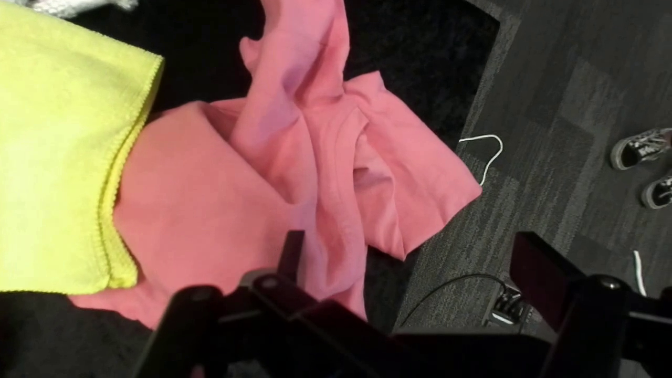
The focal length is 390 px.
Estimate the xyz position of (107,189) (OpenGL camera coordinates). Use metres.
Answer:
(-0.119, 0.001, -0.200)

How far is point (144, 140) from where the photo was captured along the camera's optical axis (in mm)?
205

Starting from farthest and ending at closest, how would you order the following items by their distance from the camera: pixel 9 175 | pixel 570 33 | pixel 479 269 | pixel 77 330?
1. pixel 570 33
2. pixel 479 269
3. pixel 77 330
4. pixel 9 175

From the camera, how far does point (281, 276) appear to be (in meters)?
0.118

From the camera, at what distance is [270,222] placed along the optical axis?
0.587ft

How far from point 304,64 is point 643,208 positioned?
1718 mm

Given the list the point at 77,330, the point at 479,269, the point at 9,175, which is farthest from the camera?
the point at 479,269

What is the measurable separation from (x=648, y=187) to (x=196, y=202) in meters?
1.757

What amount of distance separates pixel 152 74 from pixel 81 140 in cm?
5.6

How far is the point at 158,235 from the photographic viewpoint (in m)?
0.183

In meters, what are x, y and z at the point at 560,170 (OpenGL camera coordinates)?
(0.793, 0.073, -1.369)

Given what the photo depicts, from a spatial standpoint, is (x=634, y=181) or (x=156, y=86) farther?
(x=634, y=181)

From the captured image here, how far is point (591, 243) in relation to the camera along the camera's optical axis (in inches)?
54.88

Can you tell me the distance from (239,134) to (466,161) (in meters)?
1.192

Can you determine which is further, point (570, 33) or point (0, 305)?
point (570, 33)

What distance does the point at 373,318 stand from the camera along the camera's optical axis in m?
0.280

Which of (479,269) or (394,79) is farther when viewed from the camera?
(479,269)

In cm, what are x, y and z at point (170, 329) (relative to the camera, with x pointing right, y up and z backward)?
(-4.1, -3.4, -9.4)

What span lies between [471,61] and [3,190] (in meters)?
0.314

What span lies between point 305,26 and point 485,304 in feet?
4.229

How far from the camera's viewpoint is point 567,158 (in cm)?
137.7

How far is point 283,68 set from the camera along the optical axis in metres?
0.197

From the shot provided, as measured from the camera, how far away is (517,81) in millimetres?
1346
